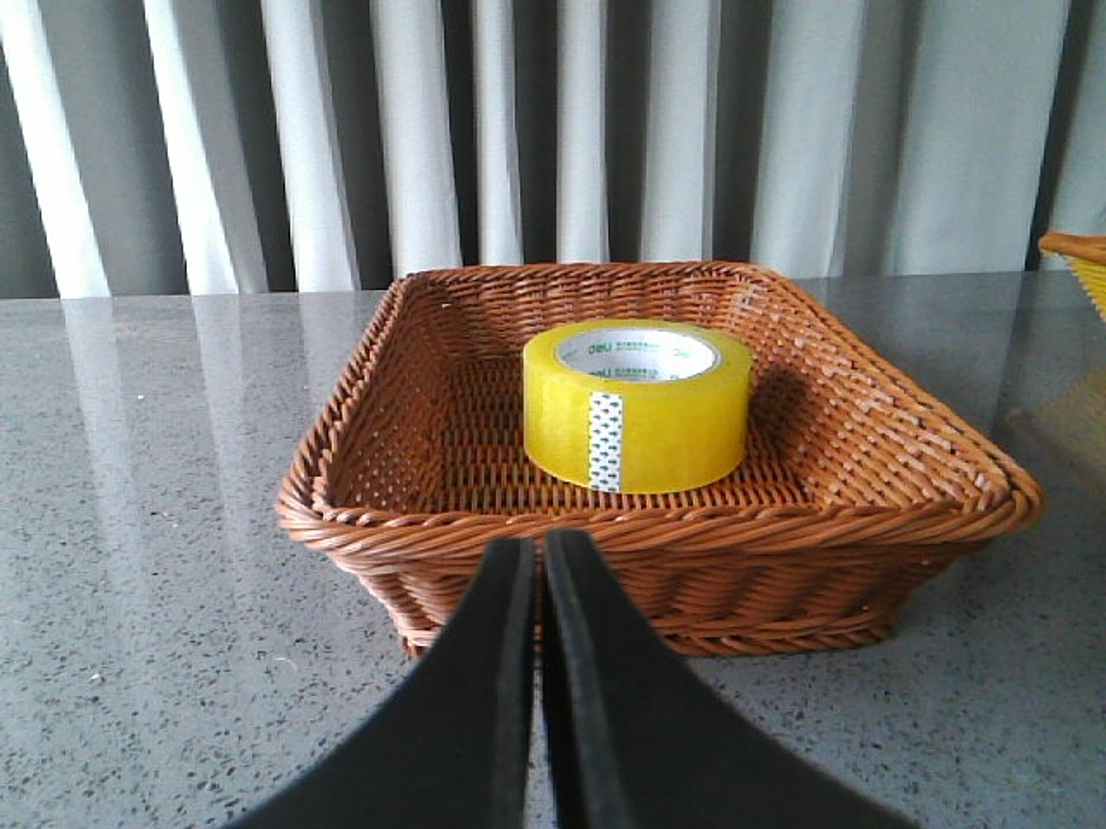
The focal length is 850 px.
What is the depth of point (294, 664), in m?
0.295
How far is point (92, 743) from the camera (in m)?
0.262
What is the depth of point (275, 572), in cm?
34.7
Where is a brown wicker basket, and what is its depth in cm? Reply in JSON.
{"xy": [861, 487], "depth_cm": 34.6}
